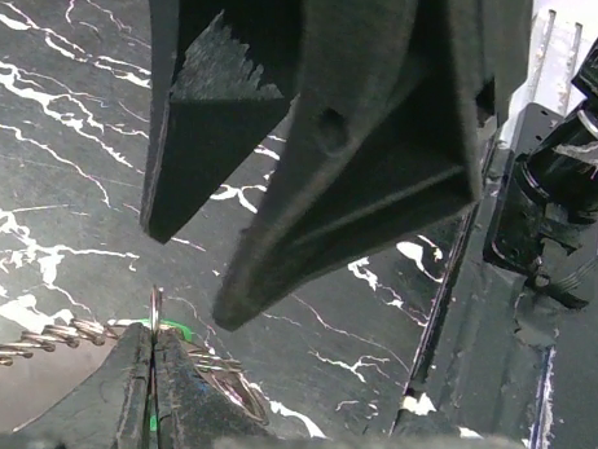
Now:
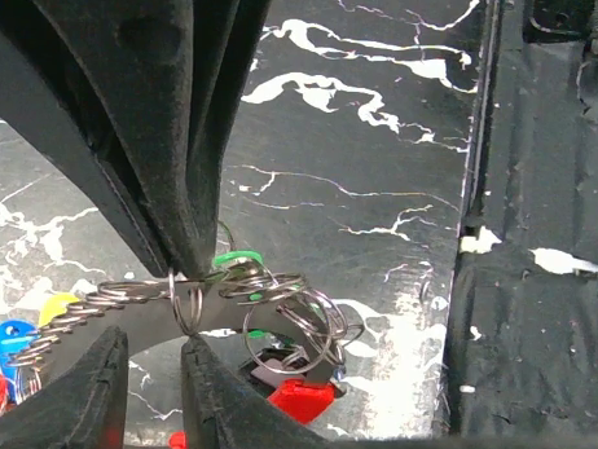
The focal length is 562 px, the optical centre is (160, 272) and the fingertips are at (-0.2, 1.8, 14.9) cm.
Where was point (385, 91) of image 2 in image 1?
[372, 253]
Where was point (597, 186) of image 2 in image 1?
[516, 393]
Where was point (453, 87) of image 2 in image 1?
[425, 271]
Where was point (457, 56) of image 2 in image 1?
[432, 249]
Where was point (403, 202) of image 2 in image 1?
[366, 348]
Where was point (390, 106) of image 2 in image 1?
[373, 266]
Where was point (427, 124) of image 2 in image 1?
[399, 293]
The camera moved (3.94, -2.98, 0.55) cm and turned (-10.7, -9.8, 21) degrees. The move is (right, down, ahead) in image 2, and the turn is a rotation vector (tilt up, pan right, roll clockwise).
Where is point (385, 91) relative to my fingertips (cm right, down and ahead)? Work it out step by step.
In image 1: (372, 253)
Lens distortion: small
Corrected for the turn = (372, 253) rotated by (10.7, 9.8, -21) degrees = (455, 38)
Disparity in x = 455 − 385 = 70 px
Pixels from centre = 455 − 160 = 295 px
Depth = (focal length × move right − pixels from centre × move ahead) / disparity = (562 × 3.94 − 295 × 0.55) / 70 = (2214.28 − 162.25) / 70 = 2052.03 / 70 = 29.3 cm
Right of the camera = (x − centre x) × depth / focal length = (385 − 160) × 29.3 / 562 = 11.7 cm
Down from the camera = (y − centre y) × depth / focal length = (91 − 272) × 29.3 / 562 = -9.4 cm
Offset = (right, down, depth) − fingertips = (11.7, -9.4, 29.3) − (-0.2, 1.8, 14.9) = (11.9, -11.2, 14.4) cm
Between the fingers? no
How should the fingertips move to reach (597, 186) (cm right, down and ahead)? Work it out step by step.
In image 1: (516, 393)
Lens distortion: small
Corrected for the turn = (516, 393) rotated by (10.7, 9.8, -21) degrees = (670, 125)
Disparity in x = 670 − 597 = 73 px
Pixels from centre = 670 − 160 = 510 px
Depth = (focal length × move right − pixels from centre × move ahead) / disparity = (562 × 3.94 − 510 × 0.55) / 73 = (2214.28 − 280.5) / 73 = 1933.78 / 73 = 26.5 cm
Right of the camera ≈ 21.0 cm
Down from the camera ≈ -4.1 cm
Offset = (right, down, depth) − fingertips = (21.0, -4.1, 26.5) − (-0.2, 1.8, 14.9) = (21.2, -5.9, 11.6) cm
Between the fingers? no
